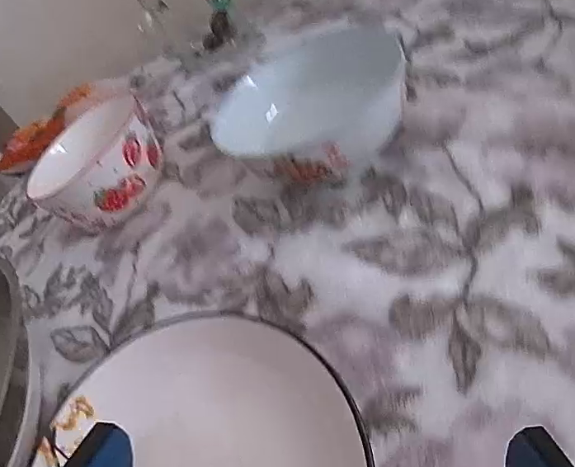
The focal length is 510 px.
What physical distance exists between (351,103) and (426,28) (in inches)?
4.90

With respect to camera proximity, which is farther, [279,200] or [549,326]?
[279,200]

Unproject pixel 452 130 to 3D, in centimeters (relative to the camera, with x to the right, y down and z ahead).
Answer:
(9.1, -5.9, 27.0)

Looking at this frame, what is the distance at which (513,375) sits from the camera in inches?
6.71

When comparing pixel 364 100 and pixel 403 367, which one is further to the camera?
pixel 364 100

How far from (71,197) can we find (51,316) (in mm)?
88

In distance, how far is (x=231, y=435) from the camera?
21.0cm

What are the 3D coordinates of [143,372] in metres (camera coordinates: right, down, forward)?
(-0.071, 0.067, 0.237)

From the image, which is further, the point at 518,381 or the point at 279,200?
the point at 279,200

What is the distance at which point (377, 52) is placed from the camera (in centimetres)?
27.7

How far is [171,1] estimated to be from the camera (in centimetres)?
43.9

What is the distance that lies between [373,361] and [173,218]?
0.192 m

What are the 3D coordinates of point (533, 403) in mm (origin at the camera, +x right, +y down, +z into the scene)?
(89, 60, 160)

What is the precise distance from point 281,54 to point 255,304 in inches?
6.34

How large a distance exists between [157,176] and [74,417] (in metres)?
0.201

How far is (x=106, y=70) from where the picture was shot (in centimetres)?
65.1

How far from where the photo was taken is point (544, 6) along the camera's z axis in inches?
12.54

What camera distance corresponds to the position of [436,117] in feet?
0.931

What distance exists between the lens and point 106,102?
400mm

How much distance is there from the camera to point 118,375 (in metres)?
0.238

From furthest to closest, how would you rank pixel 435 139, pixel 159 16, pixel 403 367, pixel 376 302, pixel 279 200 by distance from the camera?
pixel 159 16
pixel 279 200
pixel 435 139
pixel 376 302
pixel 403 367

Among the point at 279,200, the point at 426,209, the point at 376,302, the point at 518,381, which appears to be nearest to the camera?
the point at 518,381
